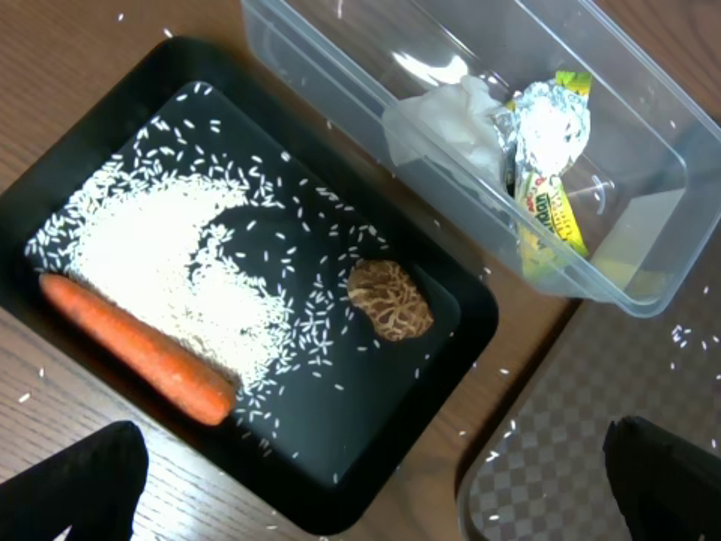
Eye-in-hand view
<question>Quick one: fingertip distance to the white tissue @ (452, 110)? Give it in cm. Leave out the unit.</question>
<answer>29.2</answer>
